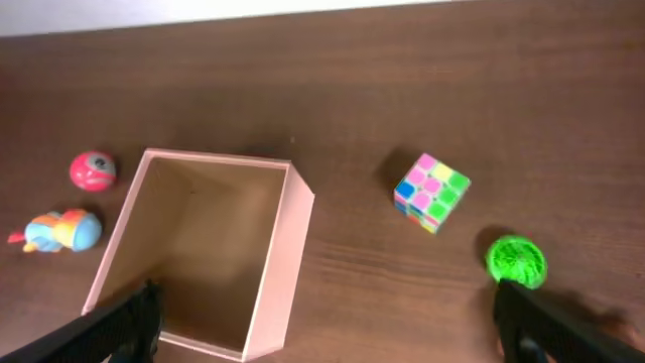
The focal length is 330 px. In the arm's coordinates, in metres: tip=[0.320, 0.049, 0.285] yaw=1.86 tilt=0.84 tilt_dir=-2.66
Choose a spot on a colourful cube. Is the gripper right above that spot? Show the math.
Colourful cube: at (431, 190)
Spot straight below the gripper: (375, 312)
Error right in the picture: about 0.068 m
Error up in the picture: about 0.119 m
Picture right, in the arm's axes = (cos(yaw), sin(yaw)) = (cos(1.86), sin(1.86)) = (-0.285, 0.958)
Picture up, in the arm's axes = (-sin(yaw), cos(yaw)) = (-0.958, -0.285)
Move = error right * picture right + error up * picture up = 0.068 * (-0.285, 0.958) + 0.119 * (-0.958, -0.285) = (-0.133, 0.031) m
Goal = tip + move = (0.320, 0.049) + (-0.133, 0.031) = (0.187, 0.080) m
Length of the move = sqrt((-0.133)^2 + 0.031^2) = 0.137 m
Lined up (within 0.02 m)? 0.137 >= 0.02, so no
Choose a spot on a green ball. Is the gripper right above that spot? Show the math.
Green ball: at (517, 259)
Spot straight below the gripper: (375, 312)
Error right in the picture: about 0.145 m
Error up in the picture: about 0.049 m
Picture right, in the arm's axes = (cos(yaw), sin(yaw)) = (cos(1.86), sin(1.86)) = (-0.285, 0.958)
Picture up, in the arm's axes = (-sin(yaw), cos(yaw)) = (-0.958, -0.285)
Move = error right * picture right + error up * picture up = 0.145 * (-0.285, 0.958) + 0.049 * (-0.958, -0.285) = (-0.088, 0.125) m
Goal = tip + move = (0.320, 0.049) + (-0.088, 0.125) = (0.232, 0.174) m
Length of the move = sqrt((-0.088)^2 + 0.125^2) = 0.153 m
Lined up (within 0.02 m)? 0.153 >= 0.02, so no
